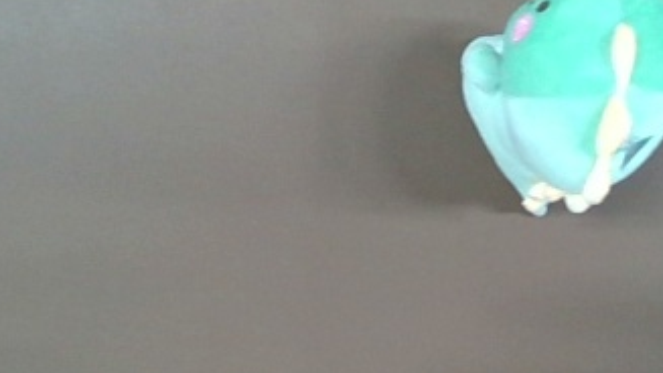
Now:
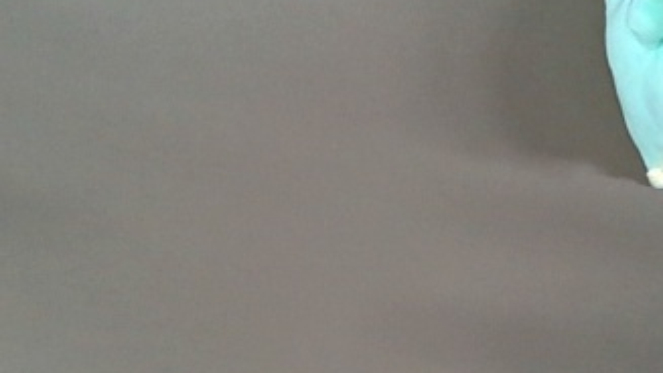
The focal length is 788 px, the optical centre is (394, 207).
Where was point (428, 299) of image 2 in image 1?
[358, 347]
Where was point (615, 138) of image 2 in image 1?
[494, 179]
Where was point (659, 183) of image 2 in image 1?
[536, 210]
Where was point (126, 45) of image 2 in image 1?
[64, 163]
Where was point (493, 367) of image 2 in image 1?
out of view
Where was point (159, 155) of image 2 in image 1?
[103, 254]
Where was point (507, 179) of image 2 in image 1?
[408, 229]
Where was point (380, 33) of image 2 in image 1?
[278, 121]
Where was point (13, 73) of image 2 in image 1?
out of view
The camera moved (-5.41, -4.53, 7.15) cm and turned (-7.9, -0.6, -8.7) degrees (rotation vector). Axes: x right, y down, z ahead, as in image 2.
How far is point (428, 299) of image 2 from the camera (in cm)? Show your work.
In image 1: (358, 347)
Lens distortion: small
Corrected for the turn = (358, 347) rotated by (7.9, 0.6, 8.7) degrees = (354, 231)
Shift in x = 354 - 428 = -74 px
Pixels from centre = 354 - 394 = -40 px
Depth = (focal length · move right - pixels from centre · move ahead) / shift = (788 · (-5.41) - (-40) · 7.15) / (-74) = (-4263.08 - (-286)) / (-74) = -3977.08 / (-74) = 53.7 cm
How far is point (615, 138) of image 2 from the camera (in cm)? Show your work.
In image 1: (494, 179)
Lens distortion: small
Corrected for the turn = (494, 179) rotated by (7.9, 0.6, 8.7) degrees = (515, 86)
Shift in x = 515 - 615 = -100 px
Pixels from centre = 515 - 394 = 121 px
Depth = (focal length · move right - pixels from centre · move ahead) / shift = (788 · (-5.41) - 121 · 7.15) / (-100) = (-4263.08 - 865.15) / (-100) = -5128.23 / (-100) = 51.3 cm
